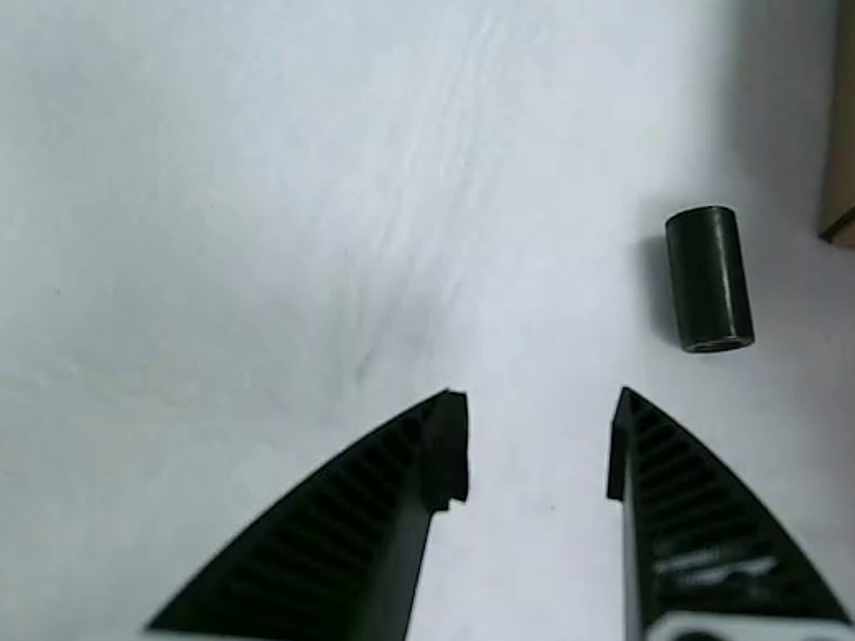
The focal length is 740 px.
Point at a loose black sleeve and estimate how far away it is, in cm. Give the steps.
Pixel: (707, 280)
Opposite edges: (669, 286), (745, 274)
Span in the image = √((745 - 669)² + (286 - 274)²) = 77 px
True span ≈ 1.9 cm
Distance = focal length × true span / span in the image = 740 × 1.9 / 77 = 18.3 cm
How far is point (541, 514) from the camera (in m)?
0.18
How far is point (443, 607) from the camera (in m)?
0.18
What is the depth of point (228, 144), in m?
0.21
